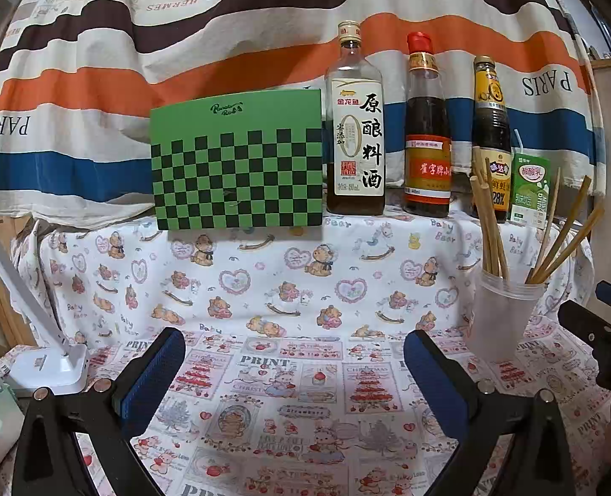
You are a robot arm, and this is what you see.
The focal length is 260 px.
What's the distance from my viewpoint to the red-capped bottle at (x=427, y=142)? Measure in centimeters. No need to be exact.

~27 cm.

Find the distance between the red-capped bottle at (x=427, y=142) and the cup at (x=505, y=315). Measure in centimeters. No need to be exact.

~22 cm.

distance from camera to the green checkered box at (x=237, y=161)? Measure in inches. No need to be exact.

~9 in.

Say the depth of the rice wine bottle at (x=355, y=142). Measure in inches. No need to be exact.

~11 in.

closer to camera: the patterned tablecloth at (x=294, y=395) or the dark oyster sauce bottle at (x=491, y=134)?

The patterned tablecloth.

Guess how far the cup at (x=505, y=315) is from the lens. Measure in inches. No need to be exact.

~8 in.

